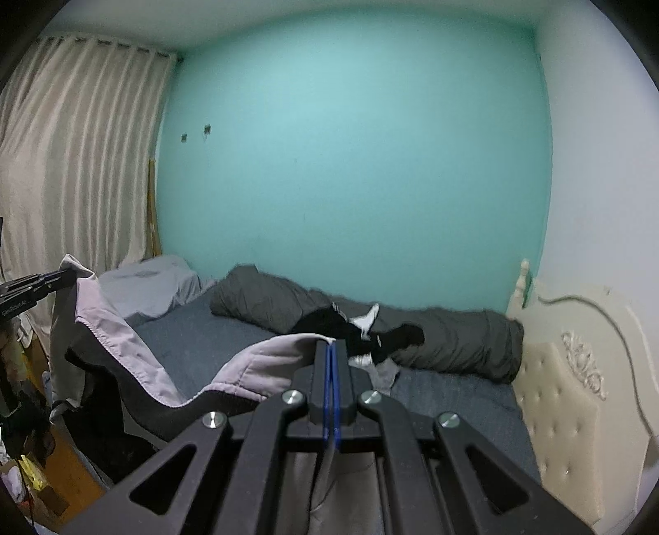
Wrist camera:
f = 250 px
Pixel 244,189 has a depth from the camera of 150.7cm.
Subtracting the depth of pixel 434,181 from that of pixel 182,303 gives 30.4cm.
Between pixel 407,398 and pixel 347,333, the lens is nearest to pixel 407,398.
Ranking pixel 366,350 and pixel 146,189 by depth, the farther comes out as pixel 146,189.
